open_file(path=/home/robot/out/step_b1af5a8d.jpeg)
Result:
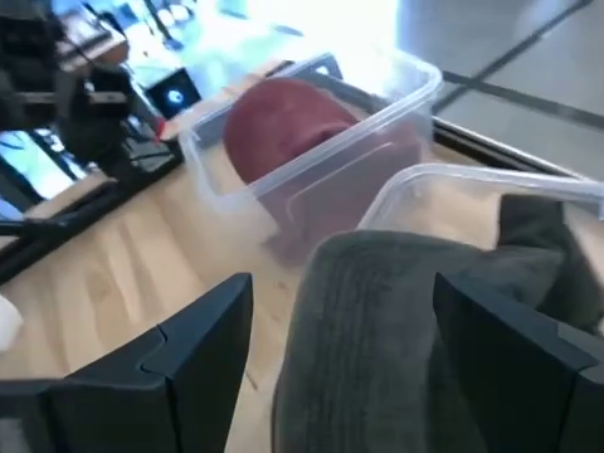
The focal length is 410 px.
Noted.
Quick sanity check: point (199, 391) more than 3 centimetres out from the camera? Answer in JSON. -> {"value": true}
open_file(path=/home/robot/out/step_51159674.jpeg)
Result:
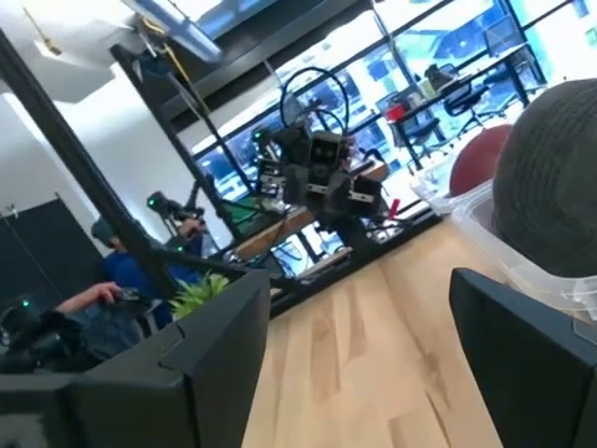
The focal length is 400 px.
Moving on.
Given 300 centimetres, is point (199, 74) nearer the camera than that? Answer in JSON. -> {"value": false}
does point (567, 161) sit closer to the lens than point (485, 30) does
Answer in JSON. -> {"value": true}
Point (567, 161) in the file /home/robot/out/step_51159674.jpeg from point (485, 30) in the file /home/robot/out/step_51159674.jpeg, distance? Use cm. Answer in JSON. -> {"value_cm": 486.6}
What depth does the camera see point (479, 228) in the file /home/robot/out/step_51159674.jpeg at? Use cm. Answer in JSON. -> {"value_cm": 25.8}
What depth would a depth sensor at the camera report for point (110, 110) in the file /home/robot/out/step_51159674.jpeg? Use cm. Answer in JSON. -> {"value_cm": 364.7}
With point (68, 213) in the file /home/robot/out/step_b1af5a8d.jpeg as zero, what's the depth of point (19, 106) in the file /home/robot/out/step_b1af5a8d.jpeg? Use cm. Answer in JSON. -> {"value_cm": -30.1}
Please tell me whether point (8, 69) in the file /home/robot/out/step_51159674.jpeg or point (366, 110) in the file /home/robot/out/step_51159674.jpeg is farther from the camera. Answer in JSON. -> {"value": "point (366, 110) in the file /home/robot/out/step_51159674.jpeg"}
